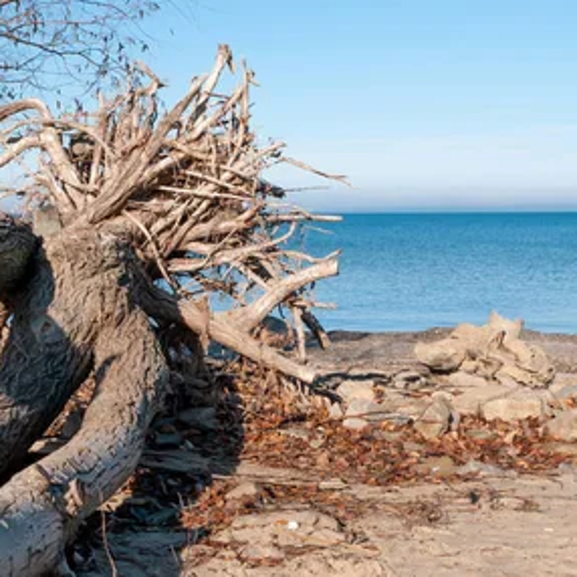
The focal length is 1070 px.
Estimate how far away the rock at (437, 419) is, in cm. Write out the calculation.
Edges: (447, 398), (423, 437)
Actual size ~ 28.7 cm
Apparent size = sqrt((447 - 423)**2 + (437 - 398)**2) = 46 px
Depth = focal length * actual size / apparent size = 1070 * 28.7 / 46 = 667.6 cm
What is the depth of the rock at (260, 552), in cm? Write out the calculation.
Edges: (240, 552), (285, 553)
Actual size ~ 18.7 cm
Apparent size = sqrt((285 - 240)**2 + (553 - 552)**2) = 45 px
Depth = focal length * actual size / apparent size = 1070 * 18.7 / 45 = 444.6 cm
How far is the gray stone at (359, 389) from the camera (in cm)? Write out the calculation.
Edges: (336, 391), (375, 390)
Actual size ~ 26.9 cm
Apparent size = sqrt((375 - 336)**2 + (391 - 390)**2) = 39 px
Depth = focal length * actual size / apparent size = 1070 * 26.9 / 39 = 738.0 cm
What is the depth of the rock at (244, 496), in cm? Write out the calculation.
Edges: (224, 496), (264, 493)
Actual size ~ 19.7 cm
Apparent size = sqrt((264 - 224)**2 + (496 - 493)**2) = 40 px
Depth = focal length * actual size / apparent size = 1070 * 19.7 / 40 = 527.0 cm
